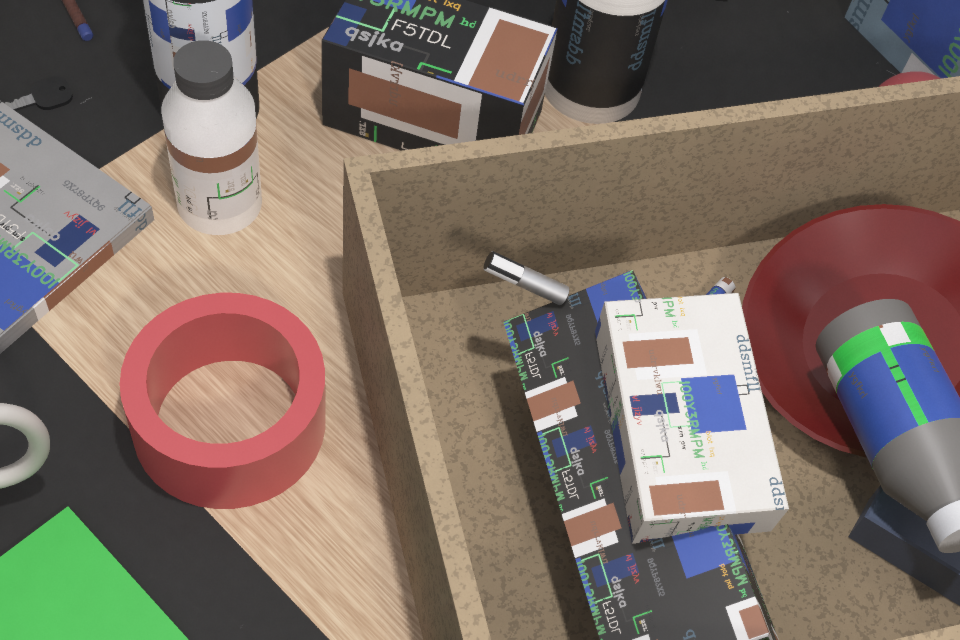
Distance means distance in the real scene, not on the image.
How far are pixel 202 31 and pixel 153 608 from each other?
311 millimetres

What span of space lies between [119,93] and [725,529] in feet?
1.539

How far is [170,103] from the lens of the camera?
0.699 meters

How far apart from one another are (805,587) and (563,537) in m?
0.127

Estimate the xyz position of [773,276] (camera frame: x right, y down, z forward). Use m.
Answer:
(0.166, -0.025, 0.747)

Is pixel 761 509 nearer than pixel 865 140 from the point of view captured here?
Yes

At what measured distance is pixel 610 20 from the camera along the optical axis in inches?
30.18

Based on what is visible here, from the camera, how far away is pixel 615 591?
0.592 m

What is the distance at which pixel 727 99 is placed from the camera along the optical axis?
86.5 centimetres

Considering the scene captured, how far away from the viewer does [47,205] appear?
0.752 m

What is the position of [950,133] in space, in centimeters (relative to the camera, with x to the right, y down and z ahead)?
(26.8, -10.6, 75.1)

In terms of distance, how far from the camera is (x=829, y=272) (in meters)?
0.755

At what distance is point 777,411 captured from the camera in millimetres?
735

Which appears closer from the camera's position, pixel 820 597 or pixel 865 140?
pixel 820 597

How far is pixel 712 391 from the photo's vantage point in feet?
1.978

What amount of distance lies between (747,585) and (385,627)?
18.4 centimetres

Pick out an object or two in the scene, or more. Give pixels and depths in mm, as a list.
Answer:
- box (688, 417): 596 mm
- bottle (212, 141): 700 mm

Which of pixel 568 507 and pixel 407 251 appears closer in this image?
pixel 568 507
